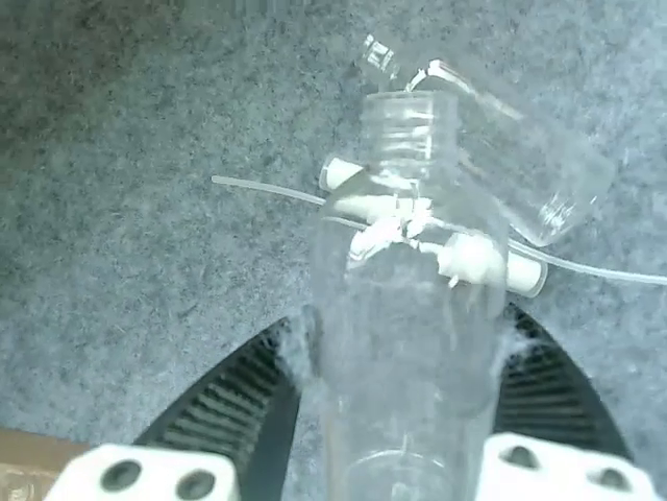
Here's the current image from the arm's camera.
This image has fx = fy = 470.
**Which is farther out, the spot at (563,370) or the spot at (52,230)? Answer in a sentence.**
The spot at (52,230) is farther.

**How far off is the spot at (309,331) from whoever took this picture (cm)? Answer in a sentence.**
The camera is 11.2 cm from the spot at (309,331).

**Relative to the camera, is the spot at (141,41) farther off than the spot at (388,330)?**
Yep.

